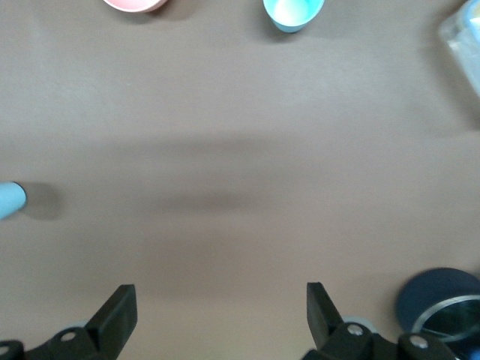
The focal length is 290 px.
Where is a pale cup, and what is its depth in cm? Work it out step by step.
Pixel: (8, 199)
Edges: (13, 181), (13, 214)
Apparent size = 214 - 181 = 33 px
Actual size ≈ 6.3 cm
Distance = focal length · actual size / apparent size = 290 · 6.3 / 33 = 55.4 cm
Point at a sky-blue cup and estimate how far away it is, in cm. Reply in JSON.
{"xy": [292, 11], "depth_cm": 43.2}
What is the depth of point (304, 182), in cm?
50.1
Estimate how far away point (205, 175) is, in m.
0.520
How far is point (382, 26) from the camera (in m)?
0.427
